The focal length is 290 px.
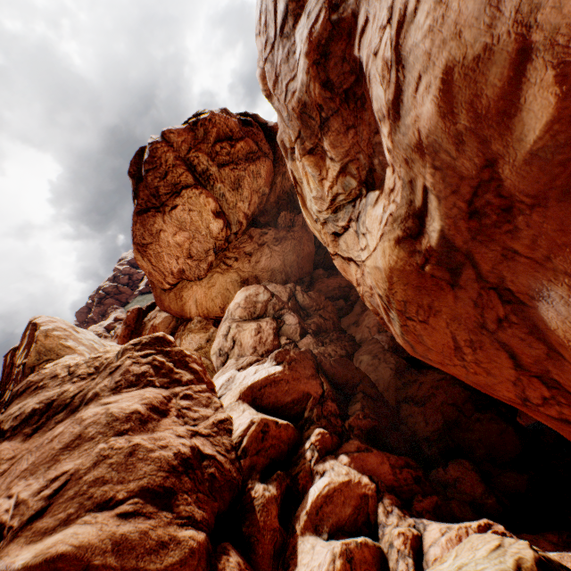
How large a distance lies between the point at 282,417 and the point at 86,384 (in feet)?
39.7

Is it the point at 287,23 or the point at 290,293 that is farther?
the point at 290,293

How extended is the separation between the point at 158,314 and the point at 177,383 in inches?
1114

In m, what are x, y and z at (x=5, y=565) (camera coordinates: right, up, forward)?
(-9.16, -9.16, 9.35)

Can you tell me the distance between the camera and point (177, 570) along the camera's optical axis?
31.2 ft

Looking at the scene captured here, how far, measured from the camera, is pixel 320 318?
34.8m

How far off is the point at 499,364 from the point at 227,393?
15673 millimetres

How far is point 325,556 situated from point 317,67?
17.4 m

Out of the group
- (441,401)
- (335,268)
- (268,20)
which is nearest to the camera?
(268,20)

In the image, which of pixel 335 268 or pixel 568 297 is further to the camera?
pixel 335 268

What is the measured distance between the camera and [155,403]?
50.6ft

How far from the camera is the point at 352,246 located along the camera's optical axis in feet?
42.1

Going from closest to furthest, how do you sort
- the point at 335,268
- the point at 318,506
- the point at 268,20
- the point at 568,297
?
the point at 568,297, the point at 268,20, the point at 318,506, the point at 335,268

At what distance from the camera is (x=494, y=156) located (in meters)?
4.84

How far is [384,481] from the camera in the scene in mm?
14000

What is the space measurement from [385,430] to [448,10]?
19.8 meters

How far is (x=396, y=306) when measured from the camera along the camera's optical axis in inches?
381

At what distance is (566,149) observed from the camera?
12.4 feet

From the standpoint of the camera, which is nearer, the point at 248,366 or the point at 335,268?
the point at 248,366

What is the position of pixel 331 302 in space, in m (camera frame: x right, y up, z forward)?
(6.30, -2.26, 39.12)

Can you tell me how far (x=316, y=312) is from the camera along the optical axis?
3519 cm

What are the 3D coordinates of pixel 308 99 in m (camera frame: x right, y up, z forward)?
(0.84, 6.89, 10.57)

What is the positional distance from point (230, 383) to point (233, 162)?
22909 mm
